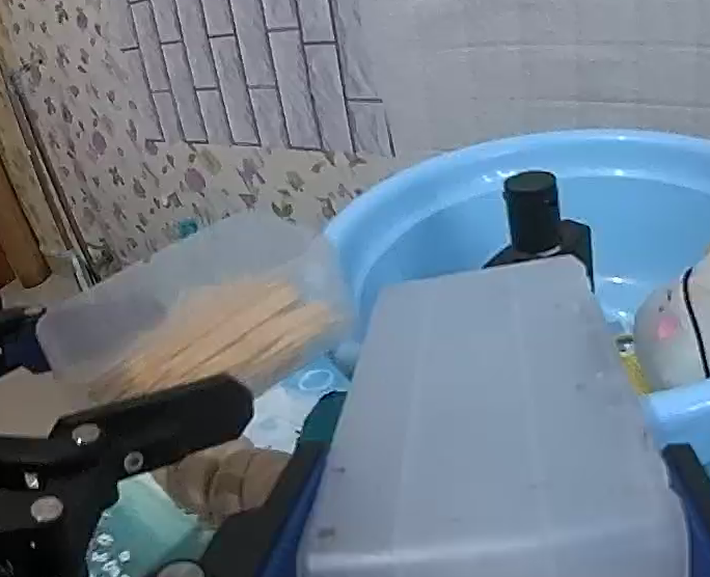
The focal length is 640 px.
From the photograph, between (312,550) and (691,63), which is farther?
(691,63)

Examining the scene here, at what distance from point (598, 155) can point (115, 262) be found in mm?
1632

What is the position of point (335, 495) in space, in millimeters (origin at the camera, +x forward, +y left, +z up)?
(107, 4, -36)

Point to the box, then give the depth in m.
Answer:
(203, 313), 0.191 m

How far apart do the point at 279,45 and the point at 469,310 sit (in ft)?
3.051

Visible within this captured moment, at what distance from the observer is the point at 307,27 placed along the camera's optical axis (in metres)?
0.931

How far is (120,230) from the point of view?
164.3cm

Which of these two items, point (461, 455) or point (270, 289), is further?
point (270, 289)

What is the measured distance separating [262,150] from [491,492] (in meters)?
1.103

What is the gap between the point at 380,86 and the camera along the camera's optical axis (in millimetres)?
913

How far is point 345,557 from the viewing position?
0.092 metres

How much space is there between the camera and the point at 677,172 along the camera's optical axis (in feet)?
1.107

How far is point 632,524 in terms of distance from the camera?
0.081m

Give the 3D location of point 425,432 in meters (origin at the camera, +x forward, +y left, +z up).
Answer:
(0.117, -0.013, -0.027)

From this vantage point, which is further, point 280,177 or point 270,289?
point 280,177

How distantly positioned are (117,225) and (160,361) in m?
1.582

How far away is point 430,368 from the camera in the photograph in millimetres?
137

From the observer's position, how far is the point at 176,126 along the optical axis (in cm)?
125.4
